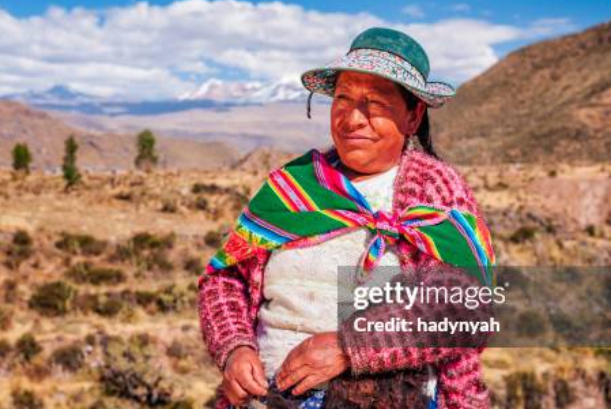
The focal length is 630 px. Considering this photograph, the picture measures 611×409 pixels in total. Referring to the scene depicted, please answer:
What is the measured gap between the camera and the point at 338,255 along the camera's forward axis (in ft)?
6.63

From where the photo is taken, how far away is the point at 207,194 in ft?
96.2

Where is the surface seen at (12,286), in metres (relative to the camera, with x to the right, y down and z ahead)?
(-6.86, 1.93, 14.25)

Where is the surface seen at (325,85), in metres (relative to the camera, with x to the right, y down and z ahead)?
(0.07, -0.43, 2.29)

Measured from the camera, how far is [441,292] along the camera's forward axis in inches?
73.5

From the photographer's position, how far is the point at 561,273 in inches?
602

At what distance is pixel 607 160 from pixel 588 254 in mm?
36991

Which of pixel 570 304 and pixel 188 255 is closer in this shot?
pixel 570 304

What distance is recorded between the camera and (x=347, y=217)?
2.03 metres

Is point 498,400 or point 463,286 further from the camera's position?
point 498,400

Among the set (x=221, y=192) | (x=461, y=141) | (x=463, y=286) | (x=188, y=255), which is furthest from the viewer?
(x=461, y=141)

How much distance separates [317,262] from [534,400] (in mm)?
9964

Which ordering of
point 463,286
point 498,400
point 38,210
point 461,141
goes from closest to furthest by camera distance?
point 463,286, point 498,400, point 38,210, point 461,141

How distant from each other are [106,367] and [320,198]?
10.2 metres

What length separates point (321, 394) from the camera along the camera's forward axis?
6.58 feet

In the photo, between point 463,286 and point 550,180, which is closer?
point 463,286

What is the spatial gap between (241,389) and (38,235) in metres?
18.0

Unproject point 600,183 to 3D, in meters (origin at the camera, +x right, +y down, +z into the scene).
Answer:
(12.55, -0.89, 27.68)

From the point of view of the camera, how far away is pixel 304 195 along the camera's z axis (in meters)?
2.11

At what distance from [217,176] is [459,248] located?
34.1 meters

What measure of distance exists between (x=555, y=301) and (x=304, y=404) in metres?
12.8

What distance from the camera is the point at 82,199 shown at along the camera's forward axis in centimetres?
2890

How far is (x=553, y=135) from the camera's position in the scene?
194ft
